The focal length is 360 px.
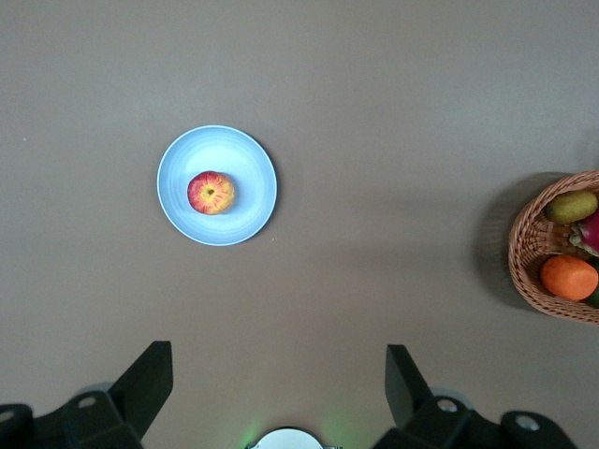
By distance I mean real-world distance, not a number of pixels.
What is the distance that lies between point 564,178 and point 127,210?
710 mm

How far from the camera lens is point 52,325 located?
2.242 ft

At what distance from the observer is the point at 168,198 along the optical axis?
612mm

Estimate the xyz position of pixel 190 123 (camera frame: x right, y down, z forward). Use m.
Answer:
(-0.187, -0.174, 0.602)

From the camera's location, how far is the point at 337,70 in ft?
1.90

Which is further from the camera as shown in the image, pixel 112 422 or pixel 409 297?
pixel 409 297

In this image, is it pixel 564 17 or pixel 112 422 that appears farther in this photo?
pixel 564 17

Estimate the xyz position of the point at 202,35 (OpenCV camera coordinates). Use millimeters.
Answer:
(-159, -308, 574)

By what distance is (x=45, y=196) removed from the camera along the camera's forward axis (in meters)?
0.63

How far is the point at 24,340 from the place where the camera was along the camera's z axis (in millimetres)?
691

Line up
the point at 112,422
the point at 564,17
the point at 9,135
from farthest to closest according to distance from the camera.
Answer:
the point at 9,135 > the point at 564,17 > the point at 112,422

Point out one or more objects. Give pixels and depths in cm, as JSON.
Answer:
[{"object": "blue plate", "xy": [242, 168], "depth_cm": 61.2}, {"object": "apple", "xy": [211, 192], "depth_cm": 56.2}]

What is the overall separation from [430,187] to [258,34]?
37.5cm

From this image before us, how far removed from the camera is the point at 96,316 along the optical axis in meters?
0.68

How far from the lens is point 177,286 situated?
662 millimetres

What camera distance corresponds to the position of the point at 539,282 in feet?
1.98

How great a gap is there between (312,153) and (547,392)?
2.069 ft

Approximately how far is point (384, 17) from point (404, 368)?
22.95 inches
